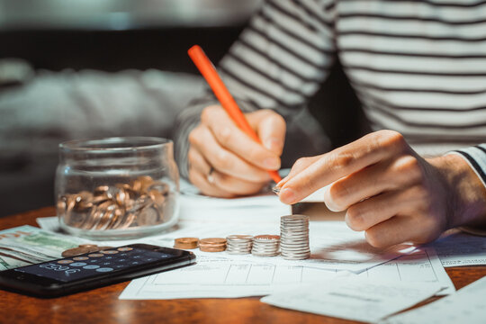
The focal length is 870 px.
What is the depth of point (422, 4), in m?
1.076
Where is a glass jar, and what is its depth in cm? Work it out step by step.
Location: (117, 187)
Opposite edges: (56, 190), (178, 184)
Size in the image = sqrt((178 - 56)^2 + (190 - 184)^2) = 122 px
Physical size: about 10.7 cm
Distance from the camera = focal length * physical size / size in the image = 870 * 10.7 / 122 = 76.3 cm
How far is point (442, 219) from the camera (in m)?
0.681
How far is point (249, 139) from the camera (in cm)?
83.4
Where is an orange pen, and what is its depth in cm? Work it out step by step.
Location: (225, 95)
Opposite edges: (193, 47), (279, 180)
Size in the image = sqrt((279 - 193)^2 + (180 - 47)^2) = 158 px
Physical size: about 15.4 cm
Distance from the camera = focal length * physical size / size in the image = 870 * 15.4 / 158 = 84.8 cm
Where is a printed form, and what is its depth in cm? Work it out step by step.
Location: (274, 276)
Opposite edges: (120, 295), (444, 271)
Size in the image = sqrt((444 - 120)^2 + (295 - 271)^2) = 325 px
Physical size: about 22.8 cm
Distance from the camera = focal length * physical size / size in the image = 870 * 22.8 / 325 = 61.0 cm
